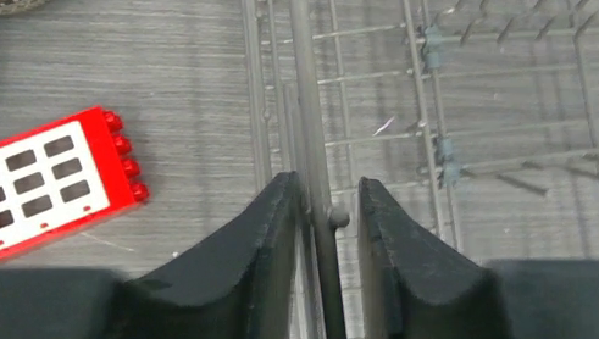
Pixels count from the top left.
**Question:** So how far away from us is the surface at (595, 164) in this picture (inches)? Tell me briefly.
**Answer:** The distance between the lens and the surface at (595, 164) is 14.8 in.

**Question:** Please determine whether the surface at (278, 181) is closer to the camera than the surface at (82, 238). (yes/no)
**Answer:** yes

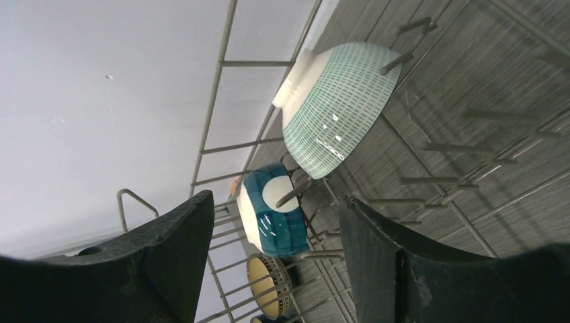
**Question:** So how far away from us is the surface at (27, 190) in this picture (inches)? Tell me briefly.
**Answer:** The distance between the lens and the surface at (27, 190) is 17.2 in.

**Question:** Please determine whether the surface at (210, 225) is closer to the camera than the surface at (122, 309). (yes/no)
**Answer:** no

